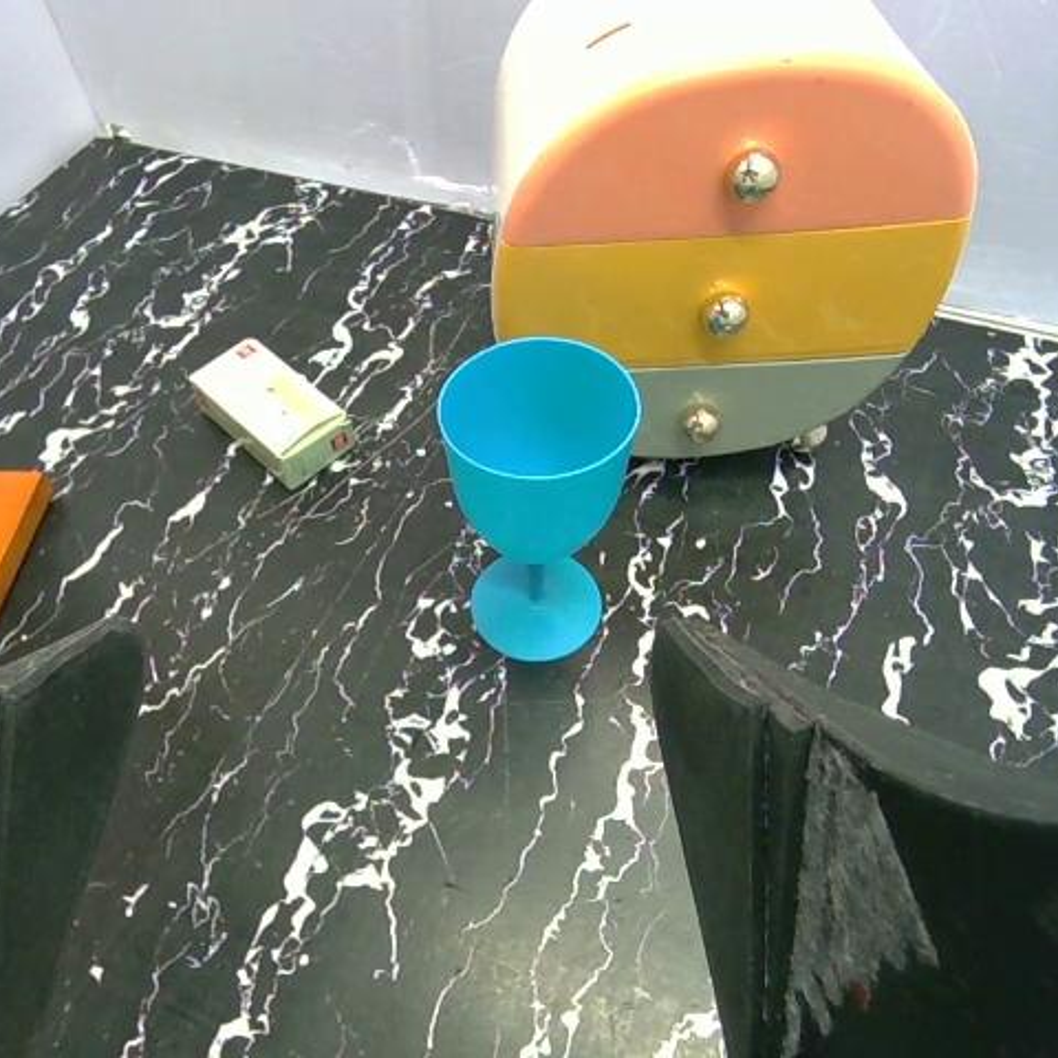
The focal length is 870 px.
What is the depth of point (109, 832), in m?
0.442
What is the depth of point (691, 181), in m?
0.386
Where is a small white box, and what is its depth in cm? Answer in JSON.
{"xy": [267, 406], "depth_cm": 56.4}
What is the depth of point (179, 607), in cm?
52.1
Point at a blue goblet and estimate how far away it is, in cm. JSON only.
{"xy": [541, 413], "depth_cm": 41.1}
